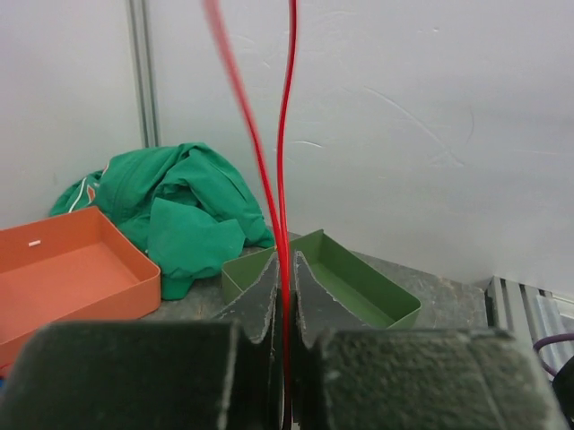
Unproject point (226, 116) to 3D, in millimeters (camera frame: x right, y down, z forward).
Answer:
(-127, -195, 681)

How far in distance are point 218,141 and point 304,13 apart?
0.288 m

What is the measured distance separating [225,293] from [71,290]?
21.0 centimetres

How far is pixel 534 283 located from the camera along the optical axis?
0.583m

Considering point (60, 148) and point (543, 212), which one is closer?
point (543, 212)

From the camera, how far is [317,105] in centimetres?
60.3

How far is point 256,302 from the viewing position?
0.090 metres

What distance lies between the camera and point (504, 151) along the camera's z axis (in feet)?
1.704

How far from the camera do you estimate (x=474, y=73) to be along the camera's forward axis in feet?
1.621

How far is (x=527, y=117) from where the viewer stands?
1.610ft

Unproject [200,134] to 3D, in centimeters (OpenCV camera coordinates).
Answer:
(-18.9, -16.8, 72.3)

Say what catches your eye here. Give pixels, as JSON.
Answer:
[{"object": "red cable", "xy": [280, 161]}]

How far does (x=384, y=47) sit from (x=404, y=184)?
0.220 m

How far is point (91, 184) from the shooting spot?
58.8 centimetres

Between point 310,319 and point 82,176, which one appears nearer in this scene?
point 310,319

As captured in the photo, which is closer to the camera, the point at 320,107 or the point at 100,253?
the point at 100,253

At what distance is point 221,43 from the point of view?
0.618m

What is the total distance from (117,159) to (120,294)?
255 mm
